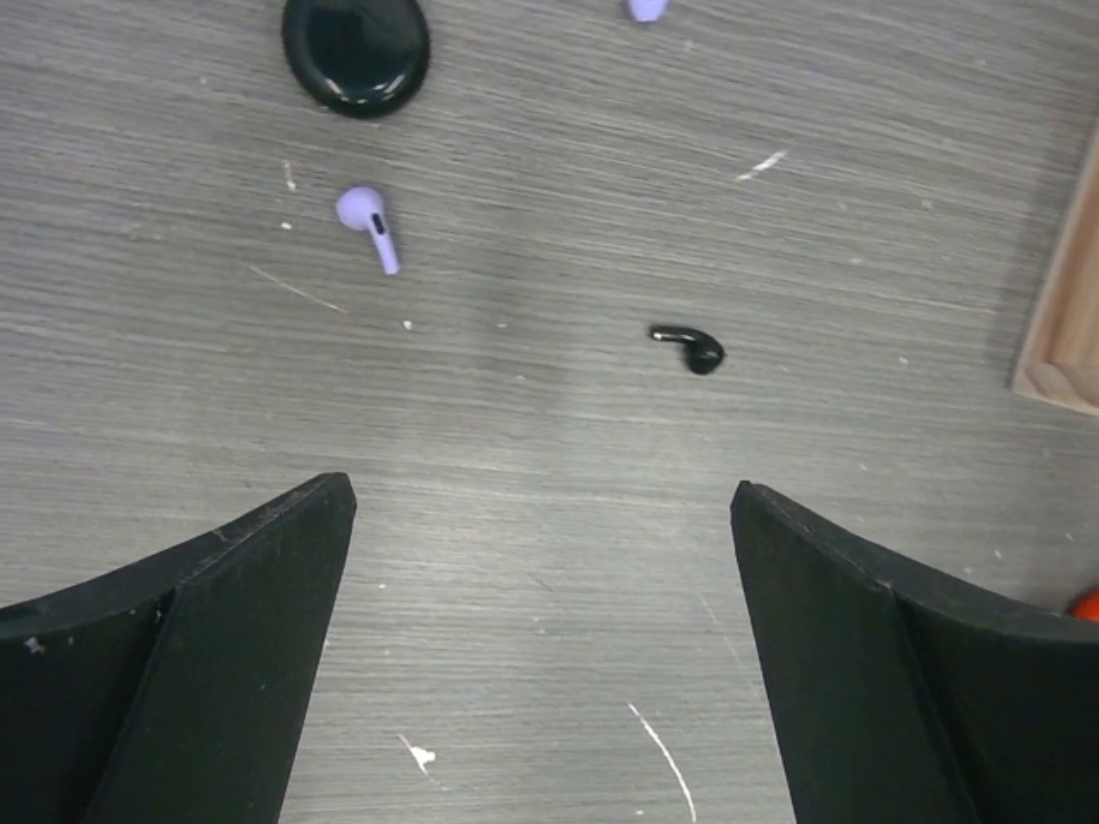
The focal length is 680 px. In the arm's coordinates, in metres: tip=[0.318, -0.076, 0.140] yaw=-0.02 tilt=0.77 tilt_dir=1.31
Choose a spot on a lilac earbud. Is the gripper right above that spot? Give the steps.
Lilac earbud: pixel (361, 210)
Going straight down, the gripper lands at: (473, 413)
Gap right in the picture ≈ -0.042 m
Gap up in the picture ≈ 0.075 m
Picture right, in the arm's axes = (cos(yaw), sin(yaw)) = (cos(-0.02), sin(-0.02)) = (1.000, -0.020)
Picture up, in the arm's axes = (-sin(yaw), cos(yaw)) = (0.020, 1.000)
Move = gap right · picture right + gap up · picture up = -0.042 · (1.000, -0.020) + 0.075 · (0.020, 1.000) = (-0.041, 0.076) m
New position = tip + move = (0.318, -0.076) + (-0.041, 0.076) = (0.277, 0.000) m
Distance to move = √((-0.041)² + 0.076²) = 0.086 m
Lined up (within 0.02 m)? 0.086 ≥ 0.02, so no
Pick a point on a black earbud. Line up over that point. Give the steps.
Black earbud: pixel (704, 352)
Going straight down, the gripper lands at: (473, 413)
Gap right in the picture ≈ 0.094 m
Gap up in the picture ≈ 0.025 m
Picture right, in the arm's axes = (cos(yaw), sin(yaw)) = (cos(-0.02), sin(-0.02)) = (1.000, -0.020)
Picture up, in the arm's axes = (-sin(yaw), cos(yaw)) = (0.020, 1.000)
Move = gap right · picture right + gap up · picture up = 0.094 · (1.000, -0.020) + 0.025 · (0.020, 1.000) = (0.095, 0.023) m
New position = tip + move = (0.318, -0.076) + (0.095, 0.023) = (0.413, -0.053) m
Distance to move = √(0.095² + 0.023²) = 0.098 m
Lined up before moving (within 0.02 m)? 0.098 ≥ 0.02, so no
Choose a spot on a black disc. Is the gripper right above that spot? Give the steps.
Black disc: pixel (356, 52)
Going straight down, the gripper lands at: (473, 413)
Gap right in the picture ≈ -0.041 m
Gap up in the picture ≈ 0.124 m
Picture right, in the arm's axes = (cos(yaw), sin(yaw)) = (cos(-0.02), sin(-0.02)) = (1.000, -0.020)
Picture up, in the arm's axes = (-sin(yaw), cos(yaw)) = (0.020, 1.000)
Move = gap right · picture right + gap up · picture up = -0.041 · (1.000, -0.020) + 0.124 · (0.020, 1.000) = (-0.039, 0.125) m
New position = tip + move = (0.318, -0.076) + (-0.039, 0.125) = (0.279, 0.049) m
Distance to move = √((-0.039)² + 0.125²) = 0.131 m
Lined up (within 0.02 m)? 0.131 ≥ 0.02, so no
